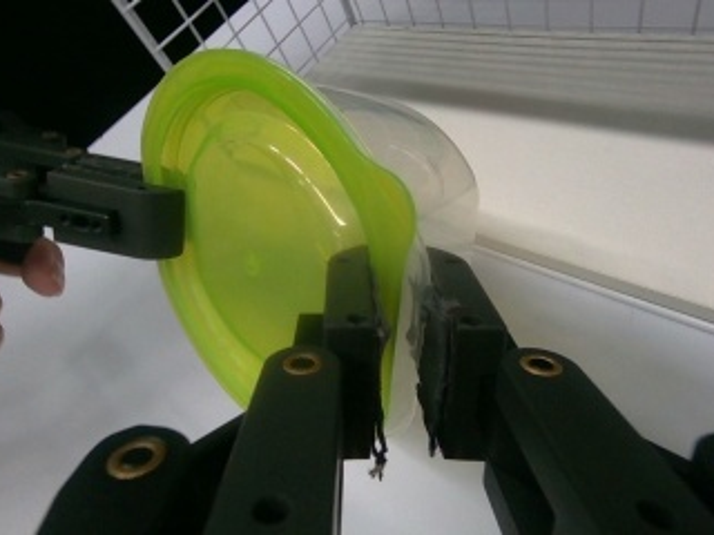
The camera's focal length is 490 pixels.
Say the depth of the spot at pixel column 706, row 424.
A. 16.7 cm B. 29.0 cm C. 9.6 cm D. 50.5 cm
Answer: A
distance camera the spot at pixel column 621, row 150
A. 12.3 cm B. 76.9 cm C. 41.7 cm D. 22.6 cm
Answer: D
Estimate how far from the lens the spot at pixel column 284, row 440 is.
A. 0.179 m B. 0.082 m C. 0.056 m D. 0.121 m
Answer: C
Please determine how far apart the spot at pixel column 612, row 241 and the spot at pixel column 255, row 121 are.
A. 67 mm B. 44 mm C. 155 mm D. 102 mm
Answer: C
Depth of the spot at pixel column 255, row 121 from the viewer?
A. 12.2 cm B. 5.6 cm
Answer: A
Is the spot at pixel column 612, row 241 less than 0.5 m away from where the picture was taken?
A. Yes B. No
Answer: A
